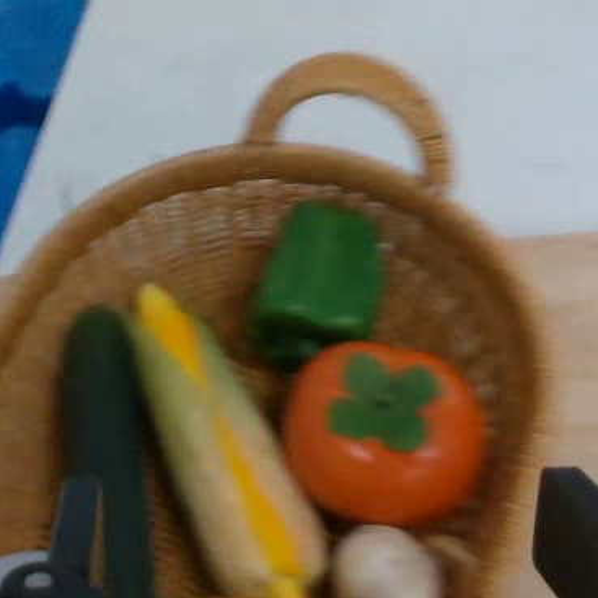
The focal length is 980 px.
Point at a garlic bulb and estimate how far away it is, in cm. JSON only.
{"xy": [388, 582], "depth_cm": 42.0}
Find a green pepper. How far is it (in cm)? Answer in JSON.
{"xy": [320, 292], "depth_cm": 47.8}
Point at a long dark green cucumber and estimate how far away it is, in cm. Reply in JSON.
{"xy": [101, 408], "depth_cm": 48.8}
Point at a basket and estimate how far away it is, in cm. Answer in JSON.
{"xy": [189, 224], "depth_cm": 54.8}
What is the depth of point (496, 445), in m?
0.455
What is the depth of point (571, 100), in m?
0.622
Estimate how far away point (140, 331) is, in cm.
51.7
